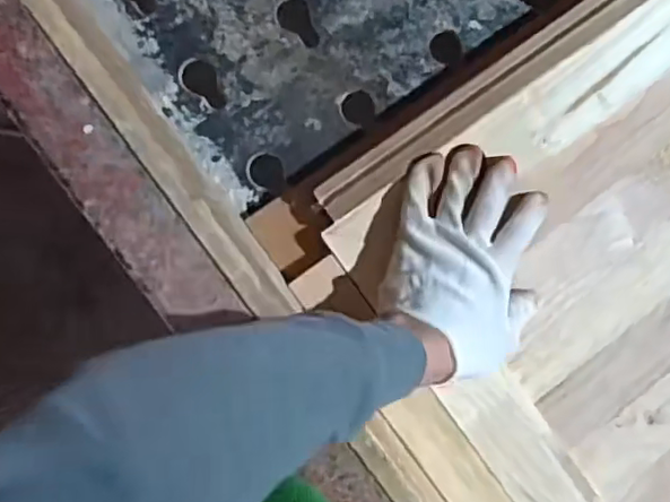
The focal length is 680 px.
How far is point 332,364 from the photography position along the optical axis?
0.343m

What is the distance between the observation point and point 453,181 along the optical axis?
1.627 ft

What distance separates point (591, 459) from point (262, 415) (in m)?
0.341

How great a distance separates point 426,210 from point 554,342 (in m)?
0.152

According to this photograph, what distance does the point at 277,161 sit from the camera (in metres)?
0.541

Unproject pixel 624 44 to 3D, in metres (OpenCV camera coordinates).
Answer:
(0.229, -0.163, 0.500)

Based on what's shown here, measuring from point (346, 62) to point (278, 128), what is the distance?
0.075 metres

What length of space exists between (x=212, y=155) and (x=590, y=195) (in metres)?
0.298

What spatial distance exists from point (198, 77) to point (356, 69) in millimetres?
122

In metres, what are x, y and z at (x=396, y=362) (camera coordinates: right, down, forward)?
(0.036, 0.062, 0.380)

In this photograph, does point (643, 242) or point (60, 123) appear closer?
point (60, 123)

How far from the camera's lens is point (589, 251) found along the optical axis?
0.522 m

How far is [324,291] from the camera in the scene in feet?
1.678

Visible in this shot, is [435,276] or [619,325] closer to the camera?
[435,276]

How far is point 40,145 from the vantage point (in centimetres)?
41.8

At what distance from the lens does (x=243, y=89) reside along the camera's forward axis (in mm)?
535

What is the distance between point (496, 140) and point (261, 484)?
12.43 inches

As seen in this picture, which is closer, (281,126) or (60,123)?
(60,123)

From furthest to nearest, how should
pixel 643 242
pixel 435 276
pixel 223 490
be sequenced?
1. pixel 643 242
2. pixel 435 276
3. pixel 223 490

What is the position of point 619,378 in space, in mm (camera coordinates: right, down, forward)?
(231, 103, 527)

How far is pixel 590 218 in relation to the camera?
1.702ft

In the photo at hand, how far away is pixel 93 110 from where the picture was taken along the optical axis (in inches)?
16.36

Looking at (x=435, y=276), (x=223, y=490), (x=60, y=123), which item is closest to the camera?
(x=223, y=490)
